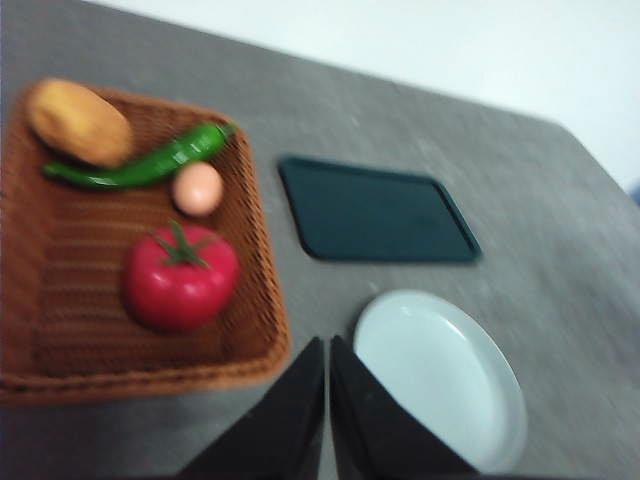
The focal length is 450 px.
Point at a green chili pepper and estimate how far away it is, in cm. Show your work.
Location: (203, 140)
Edge pixels: (67, 181), (225, 141)
Apparent size = sqrt((225 - 67)^2 + (181 - 141)^2) = 163 px
True size: about 14.5 cm
Depth = focal length * true size / apparent size = 450 * 14.5 / 163 = 40.0 cm
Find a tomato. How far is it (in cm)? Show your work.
Location: (181, 275)
Edge pixels: (125, 267), (233, 288)
Apparent size = sqrt((233 - 125)^2 + (288 - 267)^2) = 110 px
True size: about 7.6 cm
Depth = focal length * true size / apparent size = 450 * 7.6 / 110 = 31.1 cm
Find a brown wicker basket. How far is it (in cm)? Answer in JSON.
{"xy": [74, 347], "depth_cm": 32.0}
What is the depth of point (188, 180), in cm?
41.6
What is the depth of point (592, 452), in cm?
48.1
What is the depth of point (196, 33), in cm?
68.3
